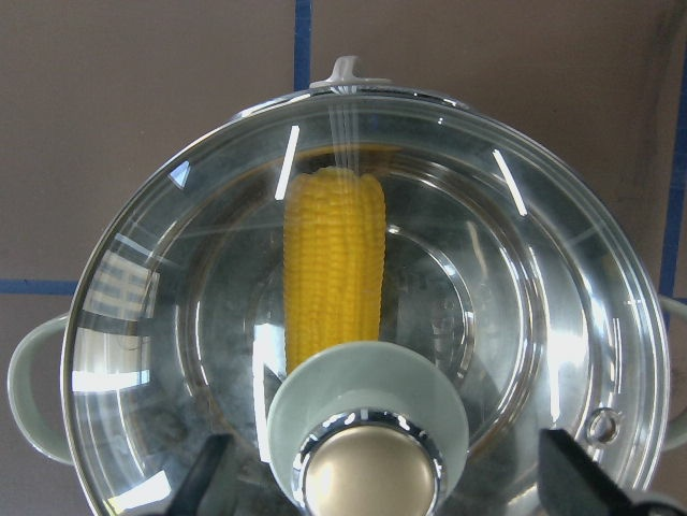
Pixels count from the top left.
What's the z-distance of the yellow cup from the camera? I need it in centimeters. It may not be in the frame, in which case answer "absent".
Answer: absent
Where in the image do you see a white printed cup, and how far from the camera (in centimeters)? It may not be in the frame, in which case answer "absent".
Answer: absent
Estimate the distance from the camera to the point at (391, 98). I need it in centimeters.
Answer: 19.1
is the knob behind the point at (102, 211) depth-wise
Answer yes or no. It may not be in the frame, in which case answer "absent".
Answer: no
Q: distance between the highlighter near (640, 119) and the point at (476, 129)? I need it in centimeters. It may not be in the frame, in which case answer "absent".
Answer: absent
